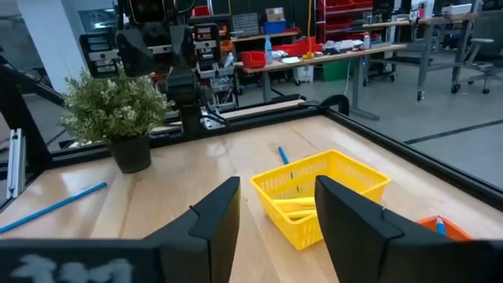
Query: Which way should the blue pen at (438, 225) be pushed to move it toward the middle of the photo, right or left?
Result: left
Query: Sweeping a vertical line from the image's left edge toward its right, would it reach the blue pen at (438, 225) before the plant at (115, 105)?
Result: no
